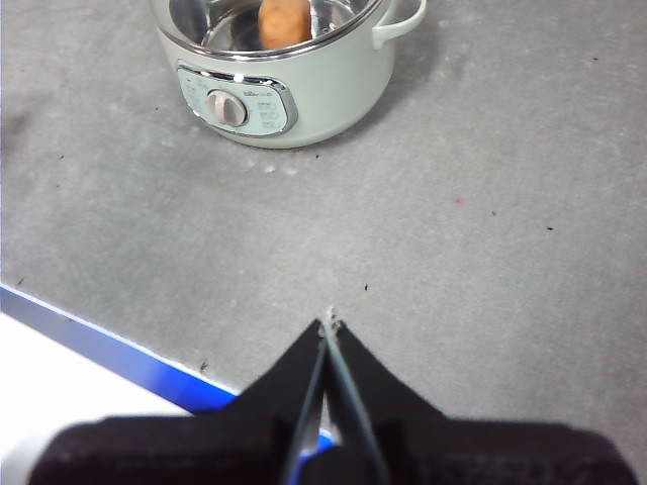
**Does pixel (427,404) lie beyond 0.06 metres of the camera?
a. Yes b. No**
a. Yes

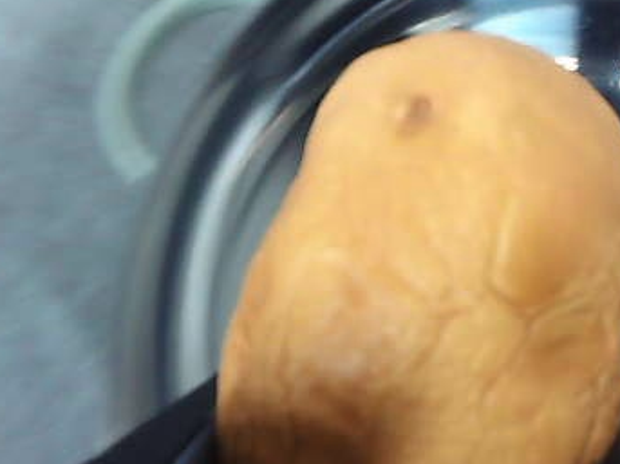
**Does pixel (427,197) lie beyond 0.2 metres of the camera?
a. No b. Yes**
a. No

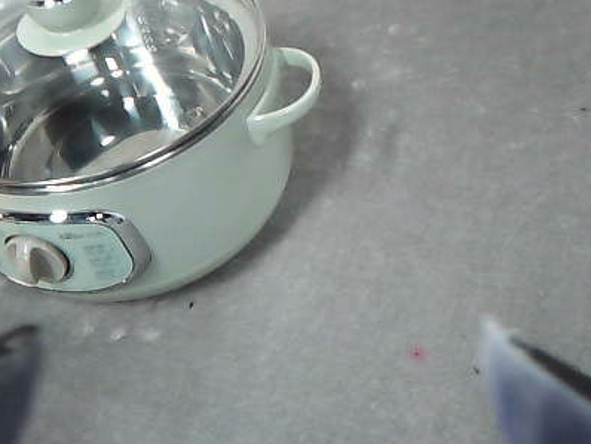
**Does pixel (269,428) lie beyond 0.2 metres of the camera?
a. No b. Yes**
b. Yes

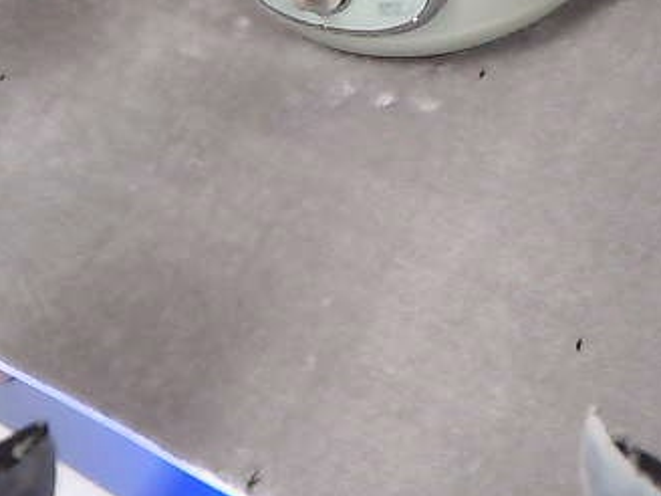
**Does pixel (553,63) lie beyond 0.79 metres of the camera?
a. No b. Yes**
a. No

